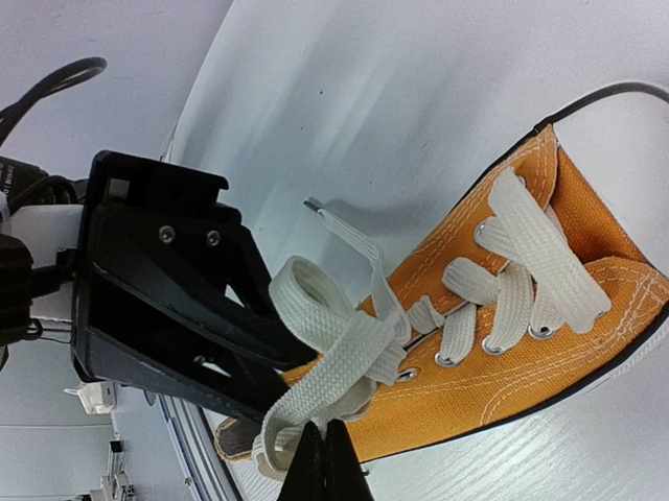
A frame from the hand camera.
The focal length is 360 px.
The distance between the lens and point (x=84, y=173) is 20 inches.
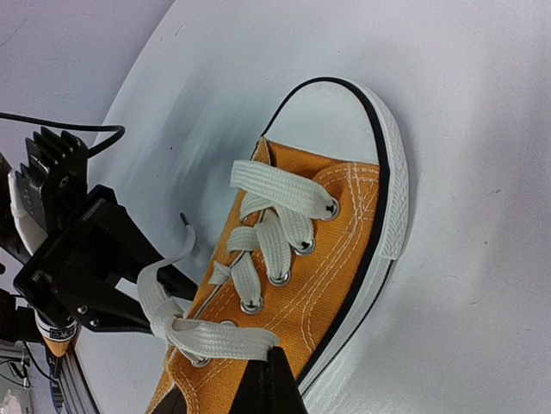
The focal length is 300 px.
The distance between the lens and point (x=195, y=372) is 4 inches.
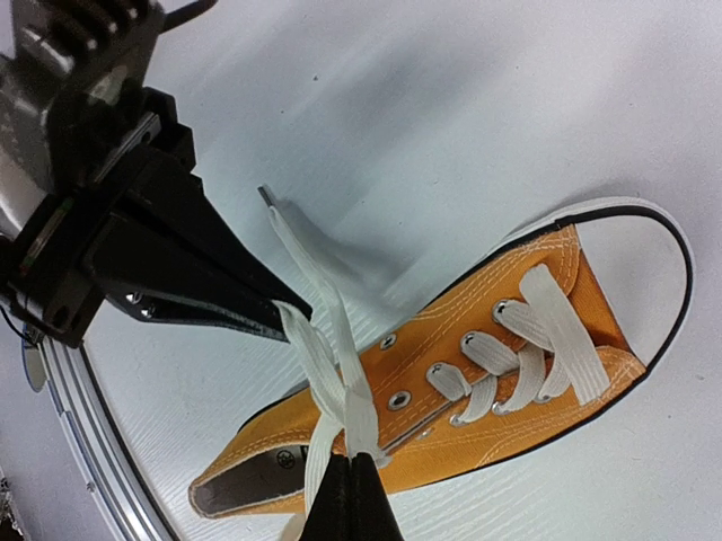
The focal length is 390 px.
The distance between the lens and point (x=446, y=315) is 6 inches.
